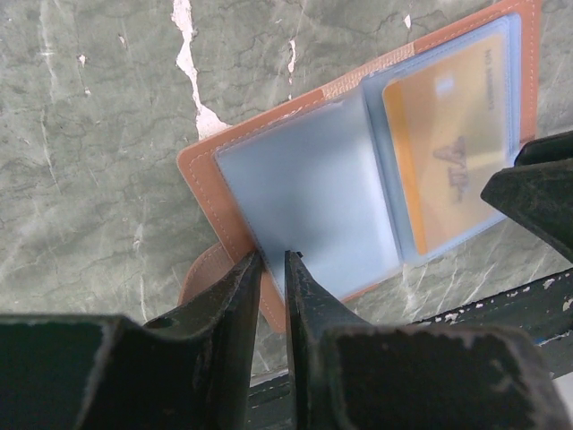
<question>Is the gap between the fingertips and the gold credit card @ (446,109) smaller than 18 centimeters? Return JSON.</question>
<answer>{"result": true}</answer>
